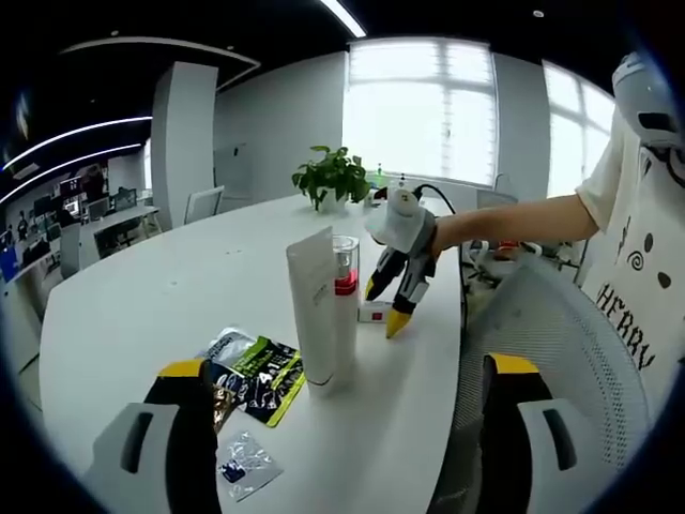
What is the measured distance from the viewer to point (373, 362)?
0.907ft

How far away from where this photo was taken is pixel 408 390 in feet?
0.760

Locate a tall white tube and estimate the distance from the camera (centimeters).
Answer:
[317,313], 17.3 centimeters

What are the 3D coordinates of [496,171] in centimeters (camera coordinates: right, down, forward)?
(154.3, -87.7, 186.8)

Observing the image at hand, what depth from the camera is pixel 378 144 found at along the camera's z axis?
2.294 metres

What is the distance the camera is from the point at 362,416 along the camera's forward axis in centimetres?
20.1

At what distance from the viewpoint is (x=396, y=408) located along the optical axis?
20.8 cm

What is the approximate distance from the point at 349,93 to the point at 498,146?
1.770 metres

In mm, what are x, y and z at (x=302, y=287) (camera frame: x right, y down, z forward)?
(-32, 22, 156)

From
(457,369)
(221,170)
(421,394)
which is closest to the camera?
(421,394)

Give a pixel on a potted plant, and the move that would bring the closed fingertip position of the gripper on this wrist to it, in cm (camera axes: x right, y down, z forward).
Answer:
[334,171], offset (-5.8, -43.6, 86.1)

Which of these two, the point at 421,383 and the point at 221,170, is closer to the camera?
the point at 421,383

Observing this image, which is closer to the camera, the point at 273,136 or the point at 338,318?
the point at 338,318

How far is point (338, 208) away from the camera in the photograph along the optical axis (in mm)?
1094

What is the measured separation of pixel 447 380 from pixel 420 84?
268.1 cm

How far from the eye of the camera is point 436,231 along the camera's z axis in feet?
0.941

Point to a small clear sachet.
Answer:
[246,466]

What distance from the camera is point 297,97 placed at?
7.679 feet

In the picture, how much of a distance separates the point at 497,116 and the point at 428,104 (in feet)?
2.512

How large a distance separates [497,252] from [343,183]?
1.300 meters

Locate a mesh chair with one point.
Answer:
(557, 321)
